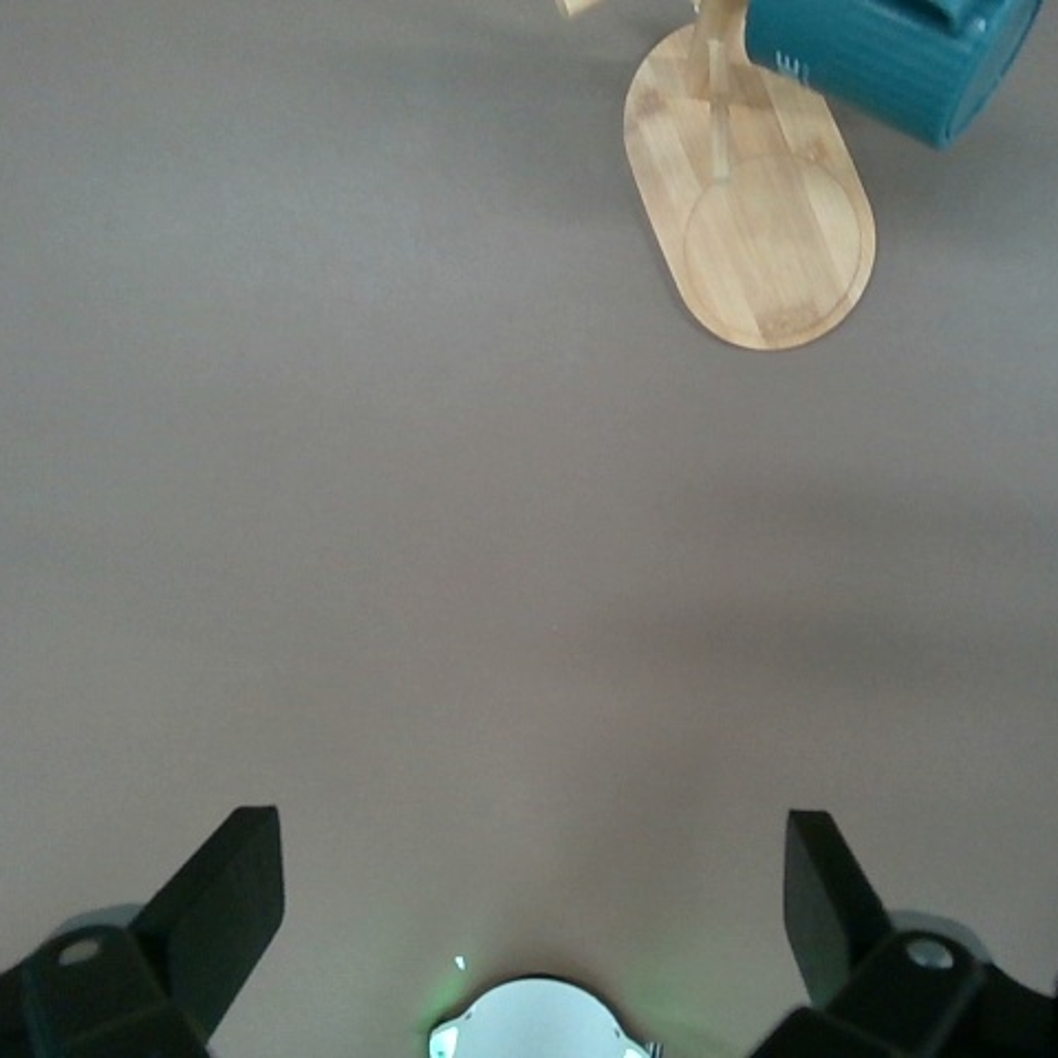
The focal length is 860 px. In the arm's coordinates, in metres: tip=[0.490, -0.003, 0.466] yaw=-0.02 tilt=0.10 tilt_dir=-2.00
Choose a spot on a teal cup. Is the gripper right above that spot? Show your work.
Teal cup: at (920, 65)
Spot straight below the gripper: (597, 509)
Offset right in the image ≈ 0.138 m
Offset up in the image ≈ 0.214 m
Image right, in the arm's axes = (cos(yaw), sin(yaw)) = (cos(-0.02), sin(-0.02)) = (1.000, -0.020)
Image up, in the arm's axes = (-sin(yaw), cos(yaw)) = (0.020, 1.000)
Move = offset right * image right + offset up * image up = 0.138 * (1.000, -0.020) + 0.214 * (0.020, 1.000) = (0.142, 0.211) m
New position = tip + move = (0.490, -0.003) + (0.142, 0.211) = (0.632, 0.208) m
Length of the move = sqrt(0.142^2 + 0.211^2) = 0.254 m
Lined up (within 0.02 m)? 0.254 >= 0.02, so no
